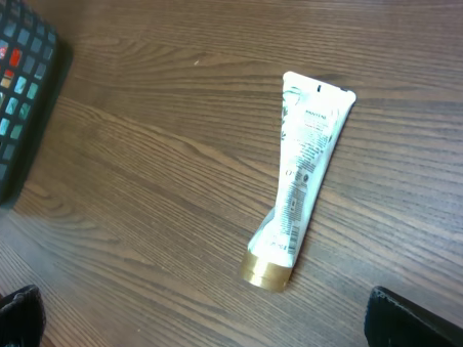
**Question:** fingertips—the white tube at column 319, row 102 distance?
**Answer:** 0.270 m

